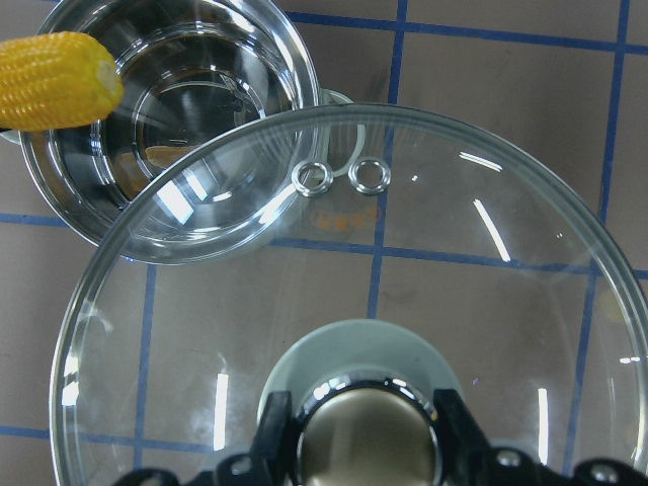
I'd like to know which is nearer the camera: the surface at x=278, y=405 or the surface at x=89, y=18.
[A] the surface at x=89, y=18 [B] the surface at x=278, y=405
B
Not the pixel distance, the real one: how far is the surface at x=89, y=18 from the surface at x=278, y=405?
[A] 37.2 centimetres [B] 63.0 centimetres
A
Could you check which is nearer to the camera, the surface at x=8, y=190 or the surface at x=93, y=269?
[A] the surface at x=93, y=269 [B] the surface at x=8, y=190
A
